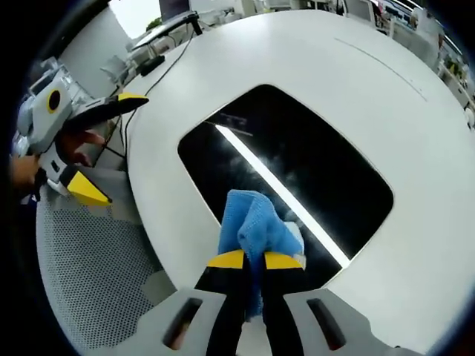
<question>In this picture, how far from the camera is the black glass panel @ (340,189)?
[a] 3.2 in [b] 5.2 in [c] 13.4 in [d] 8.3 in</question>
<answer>[b] 5.2 in</answer>
